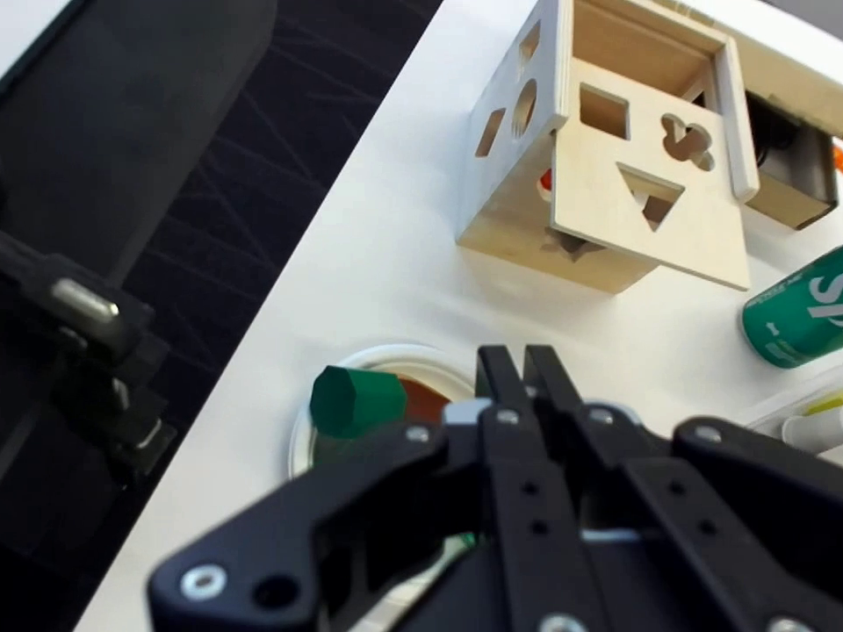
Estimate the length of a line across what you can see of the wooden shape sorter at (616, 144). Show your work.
Physical size: about 20.3 cm
Edge pixels: (470, 130), (754, 158)
Apparent size = sqrt((754 - 470)^2 + (158 - 130)^2) = 285 px
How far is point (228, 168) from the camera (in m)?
1.45
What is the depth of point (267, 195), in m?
1.45
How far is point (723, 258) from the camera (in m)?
0.38
